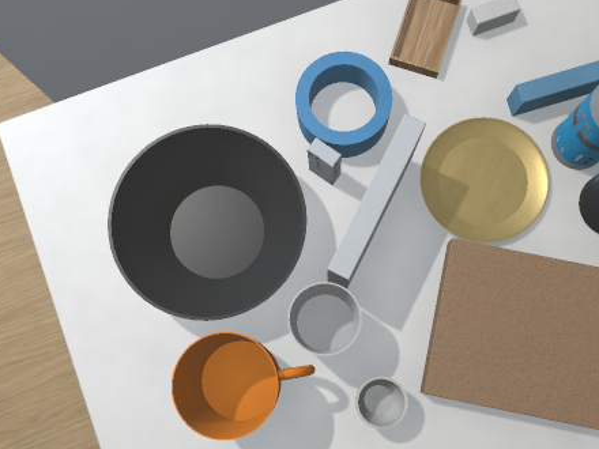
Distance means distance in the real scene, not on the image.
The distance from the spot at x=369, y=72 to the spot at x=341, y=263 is 0.235 metres.
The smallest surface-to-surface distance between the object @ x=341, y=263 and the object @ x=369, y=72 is 0.021 metres.
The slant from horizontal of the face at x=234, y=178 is 50°.
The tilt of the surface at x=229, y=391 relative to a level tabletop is 0°.
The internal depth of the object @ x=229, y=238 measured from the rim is 0.062 metres.
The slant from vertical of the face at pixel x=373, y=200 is 90°.
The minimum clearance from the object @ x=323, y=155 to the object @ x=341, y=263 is 0.042 metres.
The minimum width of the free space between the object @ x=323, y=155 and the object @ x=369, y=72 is 0.009 metres.
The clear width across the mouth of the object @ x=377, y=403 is 0.048 metres.
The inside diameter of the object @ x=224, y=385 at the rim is 0.097 metres.
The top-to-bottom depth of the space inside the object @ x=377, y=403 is 0.043 metres.
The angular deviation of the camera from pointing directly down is 11°.
